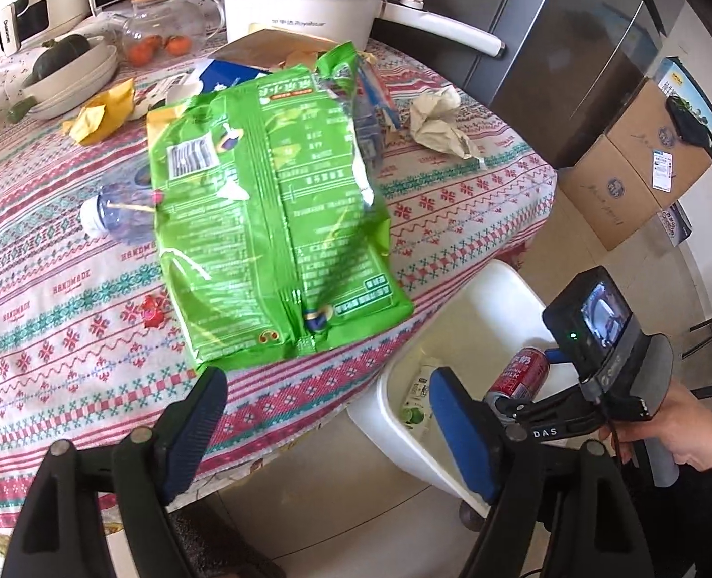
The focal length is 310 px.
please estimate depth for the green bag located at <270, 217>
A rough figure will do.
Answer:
I'd estimate 16 centimeters.
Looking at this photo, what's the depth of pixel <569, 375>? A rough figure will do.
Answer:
It's roughly 31 centimeters from the lens.
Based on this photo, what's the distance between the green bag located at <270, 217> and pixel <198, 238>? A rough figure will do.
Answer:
About 4 centimeters, straight-line.
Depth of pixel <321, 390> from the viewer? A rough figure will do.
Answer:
19 centimeters, roughly.
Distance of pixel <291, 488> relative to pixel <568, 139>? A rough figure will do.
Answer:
Best guess: 115 centimeters.
